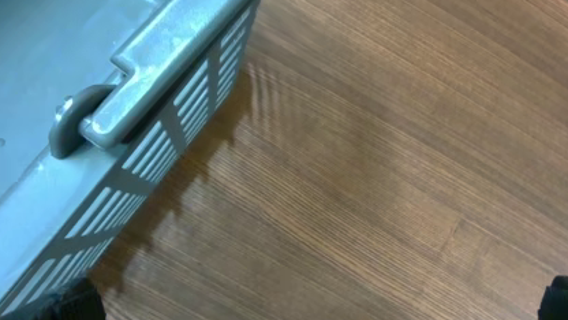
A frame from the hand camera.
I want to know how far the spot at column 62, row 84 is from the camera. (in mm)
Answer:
366
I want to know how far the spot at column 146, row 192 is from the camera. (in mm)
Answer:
326
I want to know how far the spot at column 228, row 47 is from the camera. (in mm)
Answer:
250
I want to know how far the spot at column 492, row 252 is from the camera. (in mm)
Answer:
405
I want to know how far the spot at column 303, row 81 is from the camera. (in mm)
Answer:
416
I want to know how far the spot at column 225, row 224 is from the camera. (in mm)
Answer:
387
